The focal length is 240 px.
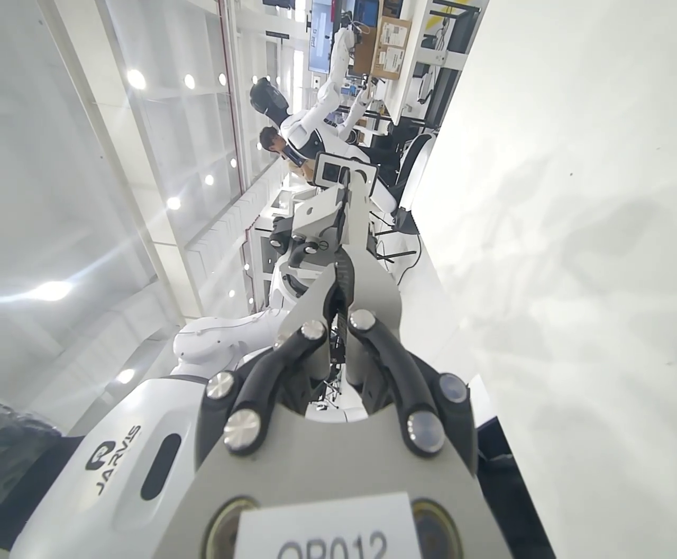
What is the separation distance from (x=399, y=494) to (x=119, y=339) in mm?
4901

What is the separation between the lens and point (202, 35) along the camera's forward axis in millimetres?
3557

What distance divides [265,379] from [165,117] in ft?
15.21

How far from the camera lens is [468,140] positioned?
351mm

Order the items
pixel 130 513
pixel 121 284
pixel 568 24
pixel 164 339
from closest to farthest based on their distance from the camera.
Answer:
pixel 568 24 → pixel 130 513 → pixel 121 284 → pixel 164 339

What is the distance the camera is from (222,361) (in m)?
0.52

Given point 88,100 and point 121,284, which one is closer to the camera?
point 88,100

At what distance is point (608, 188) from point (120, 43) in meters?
4.35

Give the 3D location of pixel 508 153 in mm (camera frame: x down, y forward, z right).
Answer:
(-124, 264, 176)

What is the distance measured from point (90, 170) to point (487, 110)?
4137mm

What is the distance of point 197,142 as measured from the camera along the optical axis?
3926 millimetres

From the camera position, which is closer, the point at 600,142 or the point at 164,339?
the point at 600,142

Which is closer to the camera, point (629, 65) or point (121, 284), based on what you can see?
point (629, 65)

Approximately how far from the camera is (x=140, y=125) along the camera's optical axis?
2809 mm

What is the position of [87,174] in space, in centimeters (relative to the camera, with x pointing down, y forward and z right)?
(-103.2, 272.4, -307.1)

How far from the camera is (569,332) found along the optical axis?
0.17 meters

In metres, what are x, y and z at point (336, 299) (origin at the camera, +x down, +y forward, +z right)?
(0.016, 0.109, -0.007)

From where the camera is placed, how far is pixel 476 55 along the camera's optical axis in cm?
35.5

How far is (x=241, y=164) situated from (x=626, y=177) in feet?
18.62

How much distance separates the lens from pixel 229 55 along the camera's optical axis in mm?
3925

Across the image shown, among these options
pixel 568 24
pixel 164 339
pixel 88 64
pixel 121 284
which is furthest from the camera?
pixel 164 339

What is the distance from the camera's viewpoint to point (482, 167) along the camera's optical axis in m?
0.31

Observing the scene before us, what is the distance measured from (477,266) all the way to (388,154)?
6.568 ft
